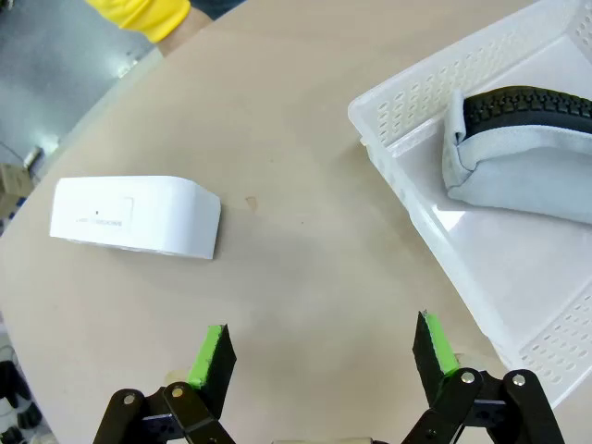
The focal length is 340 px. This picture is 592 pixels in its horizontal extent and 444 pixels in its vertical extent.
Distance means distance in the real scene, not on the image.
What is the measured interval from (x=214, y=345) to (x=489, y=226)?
211mm

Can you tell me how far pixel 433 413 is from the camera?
0.240 ft

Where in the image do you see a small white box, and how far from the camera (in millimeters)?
(134, 217), 201 millimeters

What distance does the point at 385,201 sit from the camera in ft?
0.802

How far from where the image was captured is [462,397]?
0.253ft

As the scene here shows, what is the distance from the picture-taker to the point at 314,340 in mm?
241

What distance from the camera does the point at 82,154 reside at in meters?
0.314

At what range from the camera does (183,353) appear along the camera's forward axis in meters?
0.259

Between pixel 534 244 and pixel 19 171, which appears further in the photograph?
pixel 19 171

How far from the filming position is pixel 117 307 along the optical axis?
27.8 centimetres

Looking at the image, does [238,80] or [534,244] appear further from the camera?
[238,80]

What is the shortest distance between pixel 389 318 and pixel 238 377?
128 millimetres

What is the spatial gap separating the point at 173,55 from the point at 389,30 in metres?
0.221

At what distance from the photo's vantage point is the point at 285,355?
0.243m

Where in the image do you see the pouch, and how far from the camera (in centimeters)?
(518, 162), 17.6 centimeters

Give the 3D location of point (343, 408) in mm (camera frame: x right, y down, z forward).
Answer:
(36, 138, 229)

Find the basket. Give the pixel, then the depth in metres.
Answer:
(416, 92), 0.197 metres

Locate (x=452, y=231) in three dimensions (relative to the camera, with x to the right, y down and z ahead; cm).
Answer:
(11.5, 0.3, 22.9)
